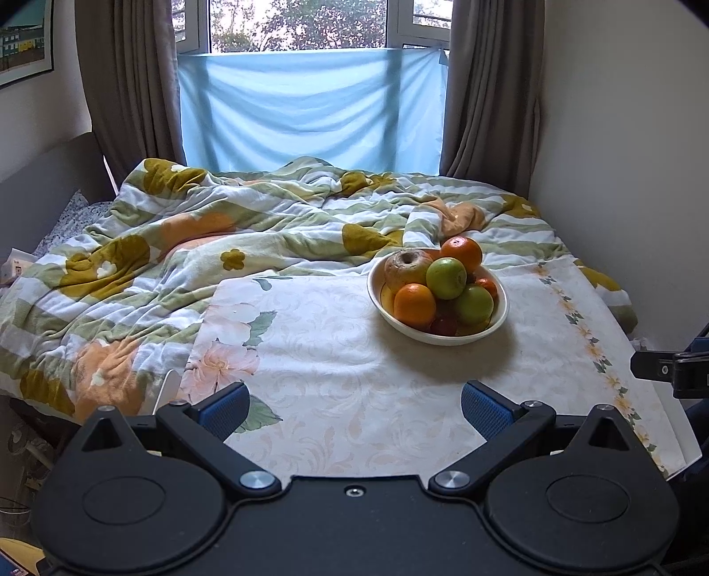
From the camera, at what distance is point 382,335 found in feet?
1.358

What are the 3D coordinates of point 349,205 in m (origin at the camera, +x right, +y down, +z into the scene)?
(-0.019, -0.363, 1.116)

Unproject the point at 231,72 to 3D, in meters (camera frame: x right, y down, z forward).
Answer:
(-0.573, -1.107, 1.168)

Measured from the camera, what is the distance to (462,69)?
3.577 ft

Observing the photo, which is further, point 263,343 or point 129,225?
point 129,225

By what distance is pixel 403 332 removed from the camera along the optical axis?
39.2 centimetres

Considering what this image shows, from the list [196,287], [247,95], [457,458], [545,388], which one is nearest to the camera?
[457,458]

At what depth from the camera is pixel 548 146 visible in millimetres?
1134

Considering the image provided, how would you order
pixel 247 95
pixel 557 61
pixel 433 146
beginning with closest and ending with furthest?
pixel 557 61, pixel 247 95, pixel 433 146

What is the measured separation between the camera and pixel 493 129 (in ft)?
4.188

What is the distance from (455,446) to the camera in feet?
0.988

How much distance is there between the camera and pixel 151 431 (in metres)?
0.083

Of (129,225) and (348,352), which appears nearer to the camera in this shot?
(348,352)

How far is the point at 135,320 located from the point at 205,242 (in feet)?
0.947

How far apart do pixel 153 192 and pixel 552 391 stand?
1.223 metres

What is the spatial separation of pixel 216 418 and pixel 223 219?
923mm

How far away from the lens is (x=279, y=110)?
1330 millimetres

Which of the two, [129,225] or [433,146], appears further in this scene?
[433,146]

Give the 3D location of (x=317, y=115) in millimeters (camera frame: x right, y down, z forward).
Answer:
(-177, -919, 1368)

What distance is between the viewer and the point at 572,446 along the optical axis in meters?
0.066

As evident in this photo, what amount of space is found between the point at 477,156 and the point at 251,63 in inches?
45.37

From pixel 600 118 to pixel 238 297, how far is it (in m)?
1.259

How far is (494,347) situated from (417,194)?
0.860 metres
